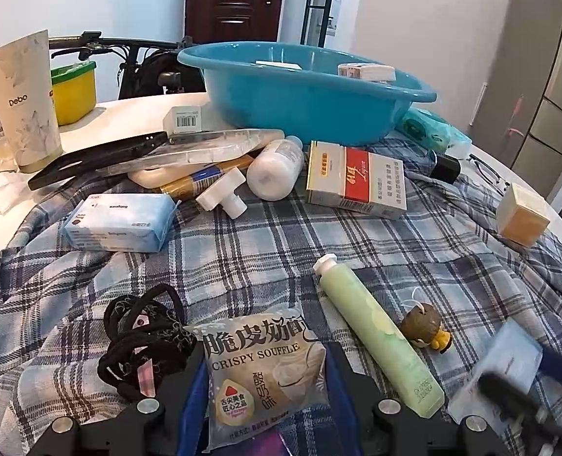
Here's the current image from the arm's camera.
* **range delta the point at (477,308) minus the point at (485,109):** -1.271 m
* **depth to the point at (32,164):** 0.259 m
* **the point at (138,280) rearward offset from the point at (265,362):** 0.063 m
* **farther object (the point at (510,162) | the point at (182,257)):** The point at (510,162)
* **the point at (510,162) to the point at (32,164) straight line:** 1.931 m
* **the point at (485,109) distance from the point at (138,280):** 2.056 m
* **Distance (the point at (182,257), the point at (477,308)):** 0.225 m
